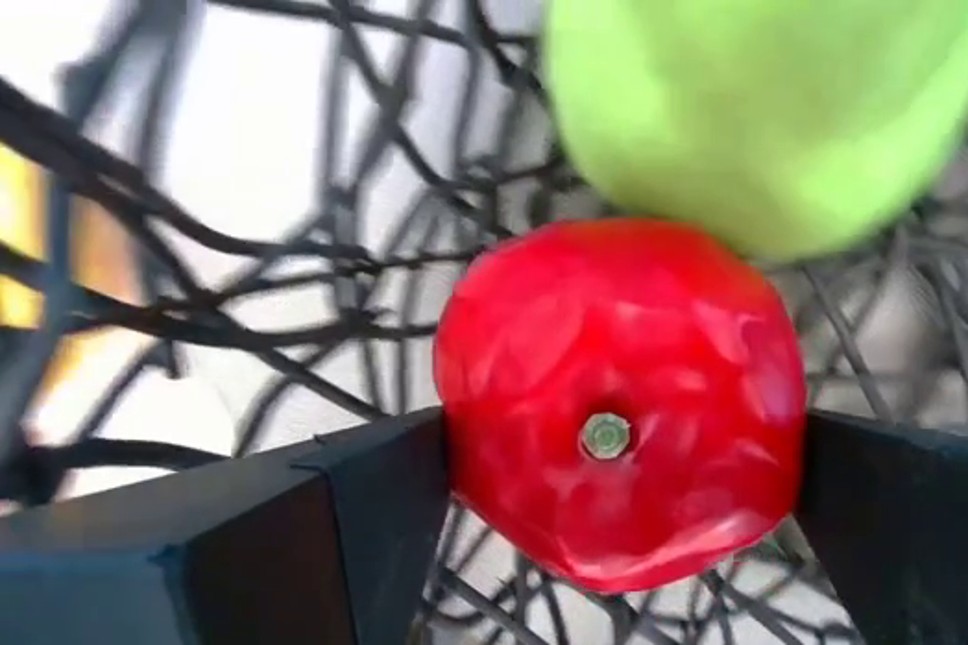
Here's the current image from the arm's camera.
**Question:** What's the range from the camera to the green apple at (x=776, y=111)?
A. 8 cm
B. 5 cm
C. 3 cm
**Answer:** A

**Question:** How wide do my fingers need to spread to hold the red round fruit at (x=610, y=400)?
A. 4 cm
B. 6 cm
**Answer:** B

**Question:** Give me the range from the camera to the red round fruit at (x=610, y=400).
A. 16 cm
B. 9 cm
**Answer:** B

